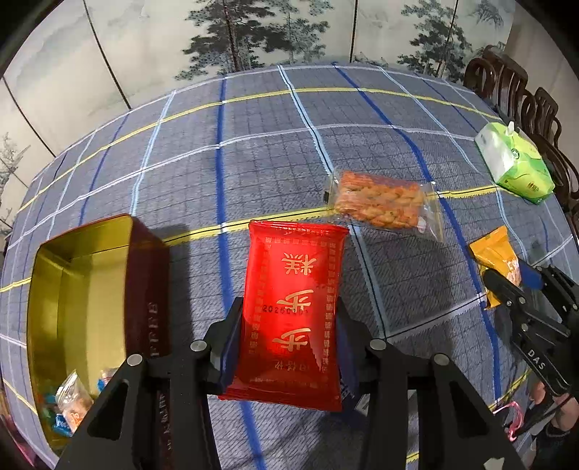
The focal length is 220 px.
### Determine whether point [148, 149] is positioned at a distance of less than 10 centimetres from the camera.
no

